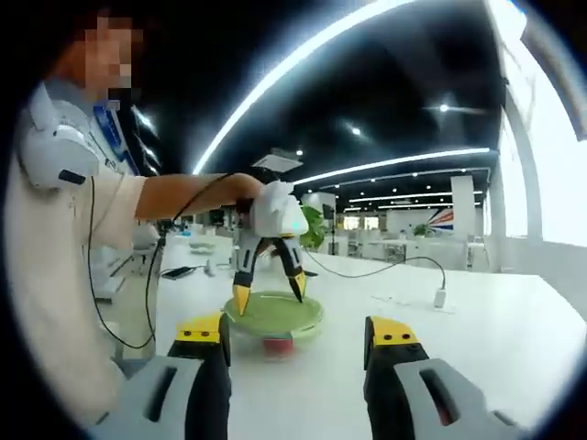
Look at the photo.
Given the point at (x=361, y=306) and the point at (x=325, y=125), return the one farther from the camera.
The point at (x=325, y=125).
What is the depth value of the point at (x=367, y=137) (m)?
About 3.3 metres.
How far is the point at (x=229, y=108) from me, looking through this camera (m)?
About 2.5 metres.
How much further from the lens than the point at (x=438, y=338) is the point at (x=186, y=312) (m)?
About 0.1 metres.
